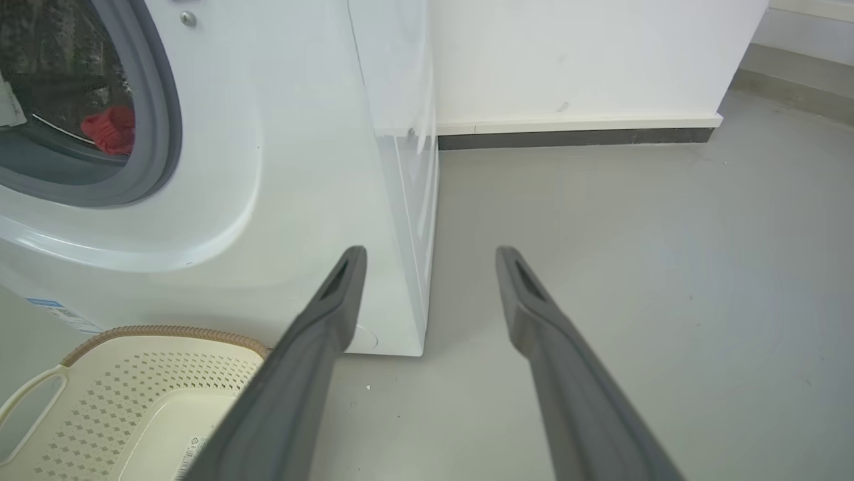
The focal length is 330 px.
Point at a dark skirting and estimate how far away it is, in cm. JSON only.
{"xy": [573, 137], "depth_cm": 83.6}
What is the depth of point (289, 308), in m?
0.399
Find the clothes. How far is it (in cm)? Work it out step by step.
Location: (109, 129)
Endpoints: (108, 107), (108, 154)
Apparent span = 154 - 107 = 47 px
Actual span: about 5.0 cm
Distance from the camera = focal length * actual span / apparent span = 330 * 5.0 / 47 = 35.1 cm
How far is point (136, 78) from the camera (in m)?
0.214
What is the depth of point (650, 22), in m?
0.638
